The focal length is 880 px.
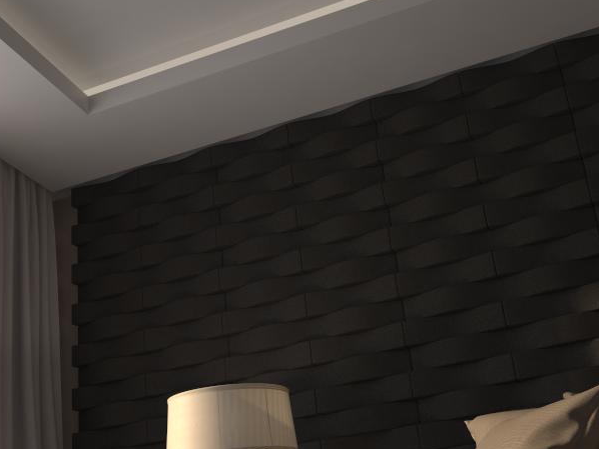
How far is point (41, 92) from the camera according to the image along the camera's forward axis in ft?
11.6

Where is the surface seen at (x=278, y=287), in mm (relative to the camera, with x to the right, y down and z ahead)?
(-87, 267, 3753)

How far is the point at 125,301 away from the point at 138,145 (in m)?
0.72

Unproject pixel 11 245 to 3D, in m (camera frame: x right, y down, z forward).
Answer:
(-1.29, 0.09, 3.98)

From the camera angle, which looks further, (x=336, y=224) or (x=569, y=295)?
(x=336, y=224)

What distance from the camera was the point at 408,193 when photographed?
3628 mm

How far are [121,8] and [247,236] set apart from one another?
1.14 metres

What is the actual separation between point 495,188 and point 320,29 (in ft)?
3.06

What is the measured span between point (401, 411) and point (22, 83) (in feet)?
6.38

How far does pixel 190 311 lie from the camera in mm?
3895

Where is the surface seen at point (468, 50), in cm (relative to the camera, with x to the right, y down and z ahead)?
(68, -70, 353)

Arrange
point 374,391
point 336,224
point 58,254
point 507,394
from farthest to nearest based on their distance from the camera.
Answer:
point 58,254, point 336,224, point 374,391, point 507,394

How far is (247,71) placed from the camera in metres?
3.52

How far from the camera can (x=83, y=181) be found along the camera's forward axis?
14.3 ft

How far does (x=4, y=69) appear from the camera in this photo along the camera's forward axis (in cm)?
334

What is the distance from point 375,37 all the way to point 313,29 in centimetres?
24

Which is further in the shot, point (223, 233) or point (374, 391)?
point (223, 233)

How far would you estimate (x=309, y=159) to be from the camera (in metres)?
3.89

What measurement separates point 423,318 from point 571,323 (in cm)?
56

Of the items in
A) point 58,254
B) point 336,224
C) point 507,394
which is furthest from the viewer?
point 58,254

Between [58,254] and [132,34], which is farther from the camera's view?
[58,254]

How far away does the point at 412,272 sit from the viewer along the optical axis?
352cm

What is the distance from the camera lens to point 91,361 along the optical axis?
4070mm
